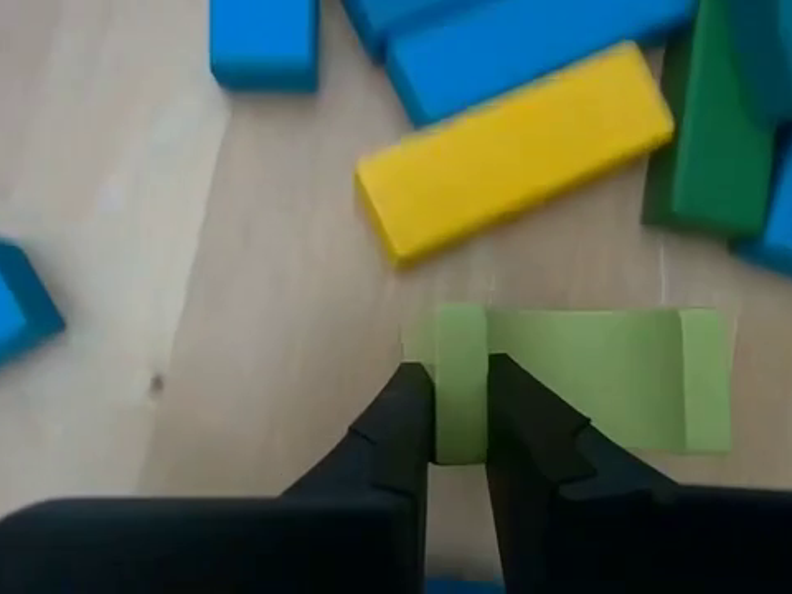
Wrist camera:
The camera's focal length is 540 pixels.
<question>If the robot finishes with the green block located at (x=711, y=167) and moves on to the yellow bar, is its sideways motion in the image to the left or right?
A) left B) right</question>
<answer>A</answer>
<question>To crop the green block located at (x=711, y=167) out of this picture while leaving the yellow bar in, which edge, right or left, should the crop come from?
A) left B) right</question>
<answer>B</answer>
